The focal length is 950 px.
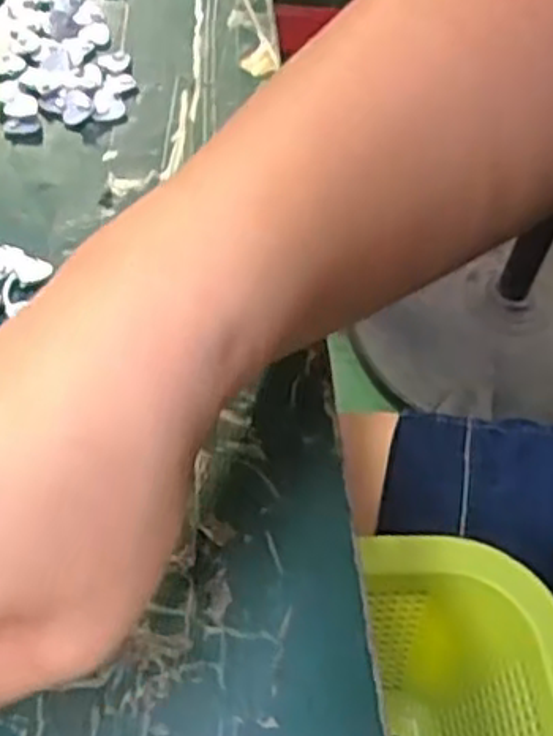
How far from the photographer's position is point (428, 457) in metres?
0.395

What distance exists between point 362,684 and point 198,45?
240mm

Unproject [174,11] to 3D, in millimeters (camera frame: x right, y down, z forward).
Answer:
(-40, -142, 371)

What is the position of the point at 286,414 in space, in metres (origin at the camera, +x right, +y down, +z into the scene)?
(0.003, 0.013, 0.276)

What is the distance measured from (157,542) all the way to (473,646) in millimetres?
170

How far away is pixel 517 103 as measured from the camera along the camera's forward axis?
0.246 metres

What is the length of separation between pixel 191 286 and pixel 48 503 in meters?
0.052

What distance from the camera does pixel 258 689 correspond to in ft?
0.760

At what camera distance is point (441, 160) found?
0.237 meters

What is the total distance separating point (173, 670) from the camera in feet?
0.759

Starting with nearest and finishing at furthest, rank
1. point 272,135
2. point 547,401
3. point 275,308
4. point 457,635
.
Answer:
point 275,308 → point 272,135 → point 457,635 → point 547,401

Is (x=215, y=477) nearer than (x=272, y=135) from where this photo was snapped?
No

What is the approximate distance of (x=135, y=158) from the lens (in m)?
0.322

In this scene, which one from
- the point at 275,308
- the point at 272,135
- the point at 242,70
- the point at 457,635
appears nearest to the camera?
the point at 275,308

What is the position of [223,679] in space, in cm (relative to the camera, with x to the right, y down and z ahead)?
(-1.3, 7.4, 23.2)

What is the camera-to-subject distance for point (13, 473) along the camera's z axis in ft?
0.539

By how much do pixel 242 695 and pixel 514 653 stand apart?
11.2 centimetres

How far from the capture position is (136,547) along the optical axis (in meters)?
0.178

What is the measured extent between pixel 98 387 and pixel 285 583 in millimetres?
94

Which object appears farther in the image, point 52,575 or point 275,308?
point 275,308

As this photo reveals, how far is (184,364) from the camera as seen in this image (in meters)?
0.184

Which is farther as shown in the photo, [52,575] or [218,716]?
[218,716]

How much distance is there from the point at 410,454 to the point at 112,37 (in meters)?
0.204
